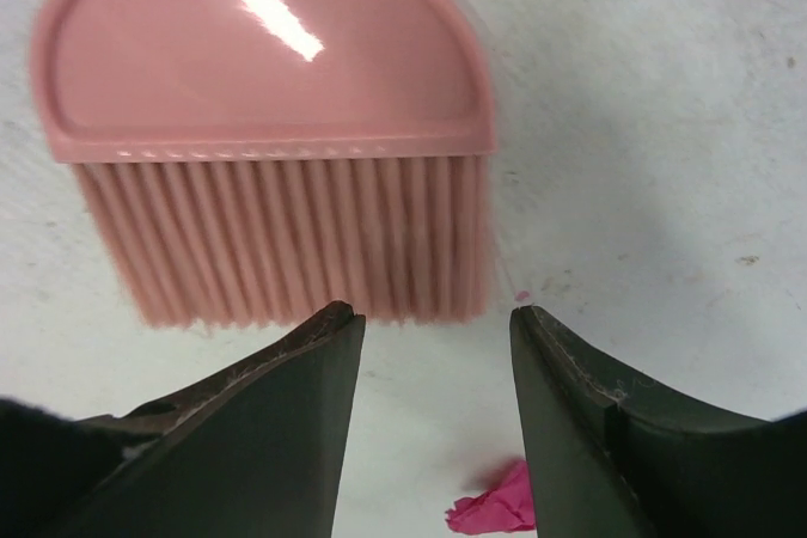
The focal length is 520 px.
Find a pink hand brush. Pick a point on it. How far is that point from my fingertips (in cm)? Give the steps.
Where the fingertips would meet: at (432, 314), depth ≈ 14.9 cm
Pink hand brush: at (266, 96), depth ≈ 14.1 cm
Ahead = object depth - fingertip depth = 14.1 - 14.9 = -0.8 cm
Right of the fingertips ≈ -4.5 cm
Down from the fingertips ≈ -6.0 cm
Straight-line distance = √(ahead² + right² + down²) = √((-0.8)² + (-4.5)² + (-6.0)²) = 7.5 cm
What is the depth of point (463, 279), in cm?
17.0
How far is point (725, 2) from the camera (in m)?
0.127
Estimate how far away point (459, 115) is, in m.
0.140
